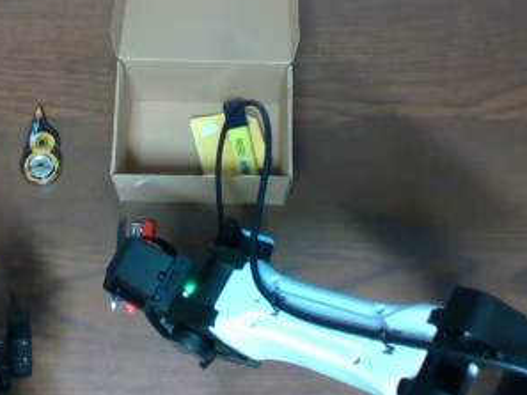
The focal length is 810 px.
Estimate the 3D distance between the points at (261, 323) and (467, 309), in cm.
15.0
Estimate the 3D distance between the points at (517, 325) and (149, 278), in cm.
31.3
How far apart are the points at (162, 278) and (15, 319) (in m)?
0.17
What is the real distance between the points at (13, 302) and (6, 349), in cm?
7.2
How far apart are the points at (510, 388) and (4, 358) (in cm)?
44.7
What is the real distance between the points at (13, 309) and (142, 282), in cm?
17.1
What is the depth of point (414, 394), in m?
0.45
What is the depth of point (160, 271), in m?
0.68
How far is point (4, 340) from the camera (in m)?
0.73
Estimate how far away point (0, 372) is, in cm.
74.7
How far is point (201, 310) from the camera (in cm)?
59.9
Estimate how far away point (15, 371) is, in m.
0.78
